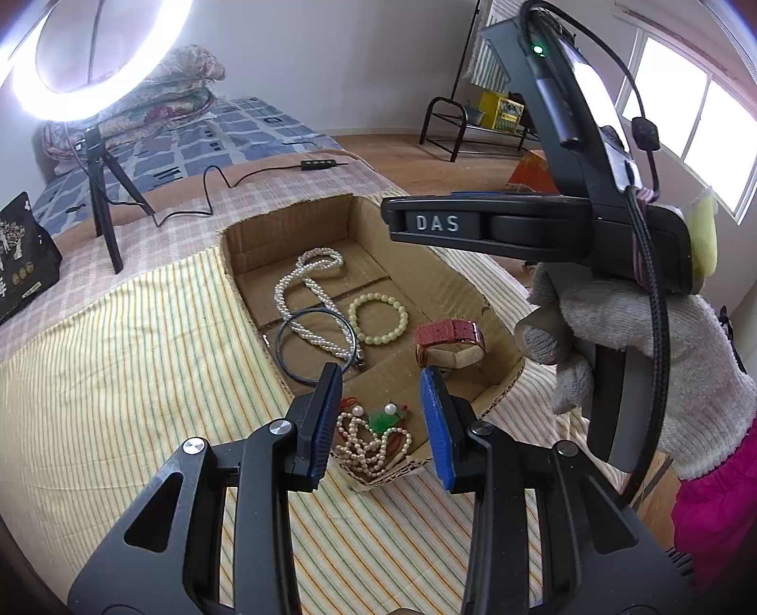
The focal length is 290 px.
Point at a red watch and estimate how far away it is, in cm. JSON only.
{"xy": [443, 331], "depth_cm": 21.3}
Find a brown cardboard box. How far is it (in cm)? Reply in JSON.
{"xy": [261, 246], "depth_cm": 28.8}
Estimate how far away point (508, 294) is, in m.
0.349
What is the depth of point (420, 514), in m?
0.169
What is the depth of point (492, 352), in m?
0.242
